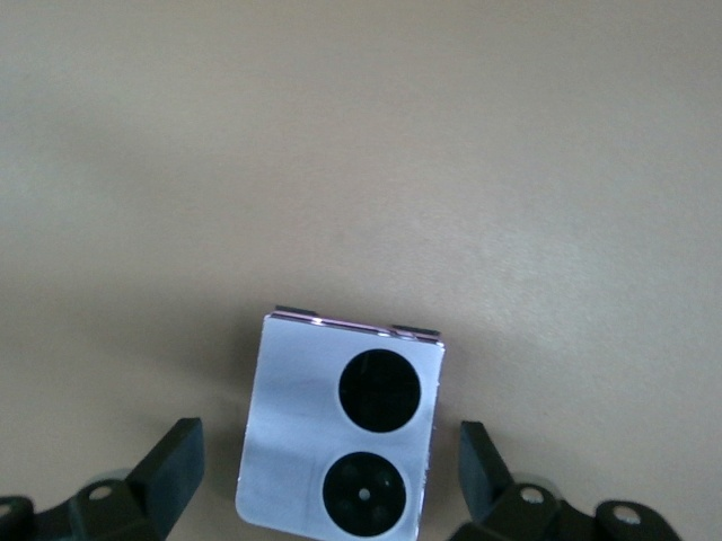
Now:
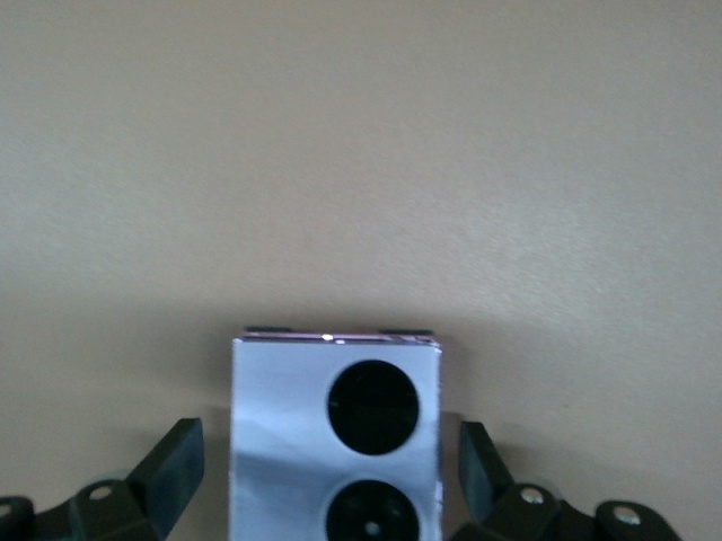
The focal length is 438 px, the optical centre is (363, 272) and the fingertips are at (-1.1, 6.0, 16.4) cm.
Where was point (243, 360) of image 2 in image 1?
[269, 333]
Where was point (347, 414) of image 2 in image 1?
[355, 399]
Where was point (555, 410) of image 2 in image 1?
[536, 416]
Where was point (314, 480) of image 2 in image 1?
[319, 448]
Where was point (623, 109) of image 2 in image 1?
[633, 164]
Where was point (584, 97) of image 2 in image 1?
[601, 148]
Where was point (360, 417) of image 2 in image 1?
[366, 401]
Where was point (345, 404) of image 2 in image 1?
[354, 390]
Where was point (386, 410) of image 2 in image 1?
[390, 395]
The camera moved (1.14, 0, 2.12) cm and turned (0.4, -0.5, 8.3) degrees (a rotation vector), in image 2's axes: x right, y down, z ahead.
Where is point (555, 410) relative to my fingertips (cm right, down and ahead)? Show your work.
Match in image 1: (536, 416)
Lens distortion: small
With the camera's turn undone = (536, 416) rotated by (-0.4, 0.5, -8.3) degrees = (560, 393)
Shift in y = 393 - 410 = -17 px
Pixels from centre = 393 - 272 = 121 px
Depth = (focal length · move down - pixels from centre · move ahead) / shift = (438 · 0 - 121 · 2.12) / (-17) = (0 - 256.52) / (-17) = -256.52 / (-17) = 15.1 cm
Right of the camera = (x - centre x) · depth / focal length = (555 - 363) · 15.1 / 438 = 6.6 cm
Down from the camera = (y - centre y) · depth / focal length = (410 - 272) · 15.1 / 438 = 4.8 cm
From the fingertips = (right, down, depth) - fingertips = (6.6, 4.8, 15.1) - (-1.1, 6.0, 16.4) = (7.7, -1.2, -1.3) cm
Between the fingers? no
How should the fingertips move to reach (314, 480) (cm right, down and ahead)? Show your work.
Match in image 1: (319, 448)
Lens distortion: small
With the camera's turn undone = (319, 448) rotated by (-0.4, 0.5, -8.3) degrees = (349, 456)
Shift in x = 349 - 314 = 35 px
Pixels from centre = 349 - 363 = -14 px
Depth = (focal length · move right - pixels from centre · move ahead) / shift = (438 · 1.14 - (-14) · 2.12) / 35 = (499.32 - (-29.68)) / 35 = 529 / 35 = 15.1 cm
Right of the camera = (x - centre x) · depth / focal length = (314 - 363) · 15.1 / 438 = -1.7 cm
Down from the camera = (y - centre y) · depth / focal length = (480 - 272) · 15.1 / 438 = 7.2 cm
From the fingertips = (right, down, depth) - fingertips = (-1.7, 7.2, 15.1) - (-1.1, 6.0, 16.4) = (-0.6, 1.2, -1.3) cm
Between the fingers? maybe
